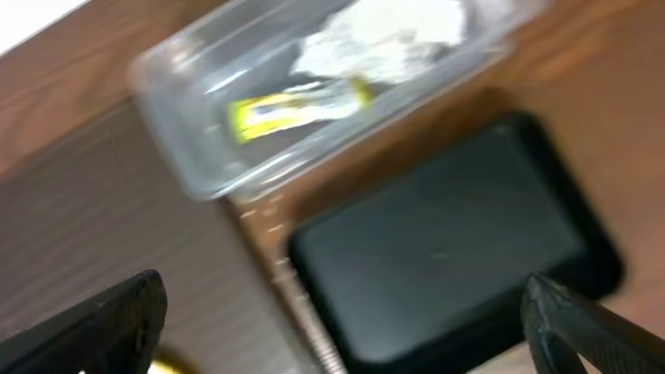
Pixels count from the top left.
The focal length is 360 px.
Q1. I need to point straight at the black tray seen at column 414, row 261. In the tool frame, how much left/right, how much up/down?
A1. 0.075 m right and 0.161 m down

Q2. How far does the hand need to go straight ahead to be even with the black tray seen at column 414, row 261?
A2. Around 0.222 m

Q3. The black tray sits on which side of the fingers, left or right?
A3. Right

